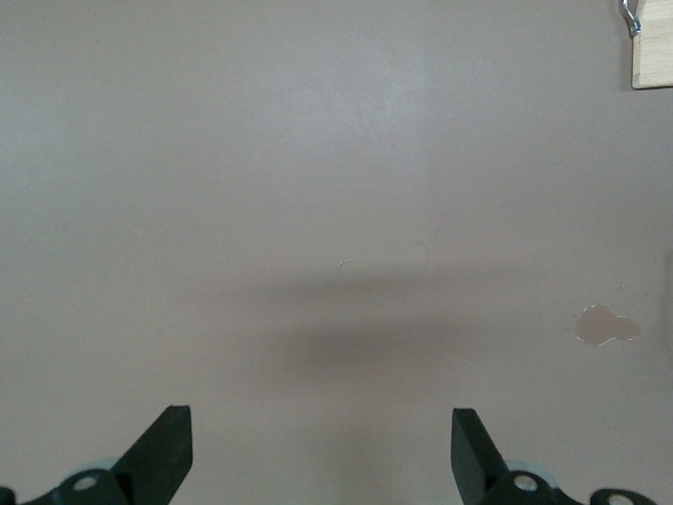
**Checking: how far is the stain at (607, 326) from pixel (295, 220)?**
44.3 cm

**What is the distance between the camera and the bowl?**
bowl not found

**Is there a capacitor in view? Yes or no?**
no

